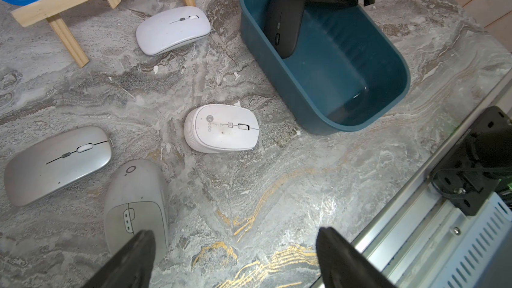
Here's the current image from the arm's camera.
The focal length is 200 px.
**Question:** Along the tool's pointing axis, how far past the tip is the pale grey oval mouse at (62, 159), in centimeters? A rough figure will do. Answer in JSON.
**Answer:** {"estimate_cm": 12}

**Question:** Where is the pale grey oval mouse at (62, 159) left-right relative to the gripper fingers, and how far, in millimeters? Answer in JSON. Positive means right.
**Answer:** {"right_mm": -193}

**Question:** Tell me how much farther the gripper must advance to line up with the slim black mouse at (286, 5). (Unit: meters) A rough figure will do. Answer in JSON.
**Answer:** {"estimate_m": 0.27}

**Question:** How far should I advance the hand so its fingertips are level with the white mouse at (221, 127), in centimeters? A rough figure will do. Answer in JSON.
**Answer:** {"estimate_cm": 16}

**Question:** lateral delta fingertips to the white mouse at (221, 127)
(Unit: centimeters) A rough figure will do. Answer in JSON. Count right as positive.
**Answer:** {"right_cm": -2}

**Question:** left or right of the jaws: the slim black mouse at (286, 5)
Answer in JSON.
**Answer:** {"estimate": "right"}

